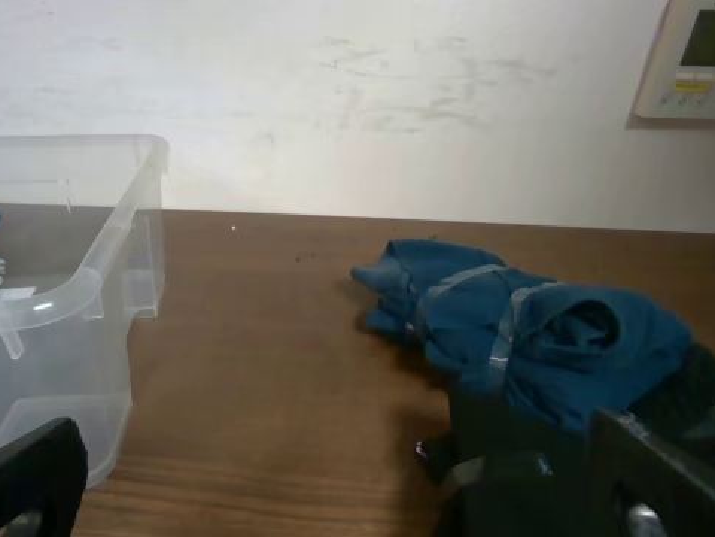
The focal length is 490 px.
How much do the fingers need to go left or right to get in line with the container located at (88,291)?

The arm's lateral step to align the jaws with the container located at (88,291) is 0.102 metres to the left.

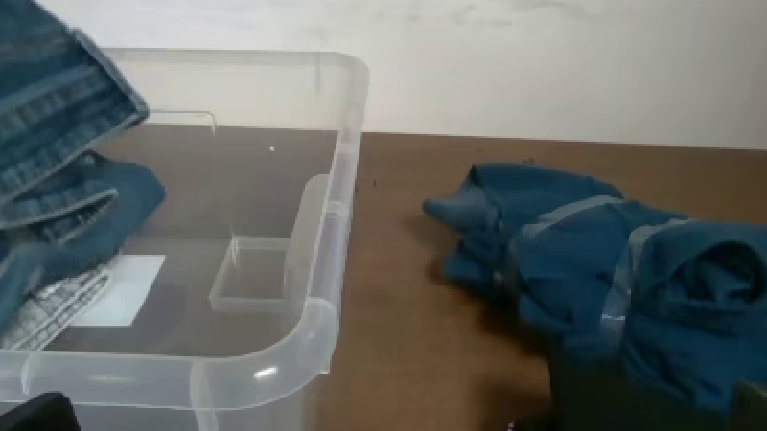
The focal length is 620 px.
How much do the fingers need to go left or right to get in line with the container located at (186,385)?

The arm's lateral step to align the jaws with the container located at (186,385) is 0.046 metres to the left.

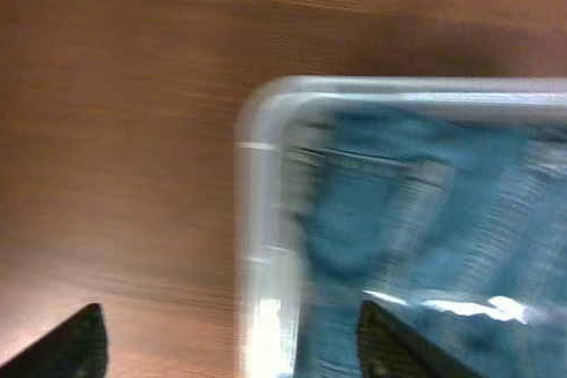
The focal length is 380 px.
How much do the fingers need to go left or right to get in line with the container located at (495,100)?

The arm's lateral step to align the jaws with the container located at (495,100) is 0.204 metres to the right.

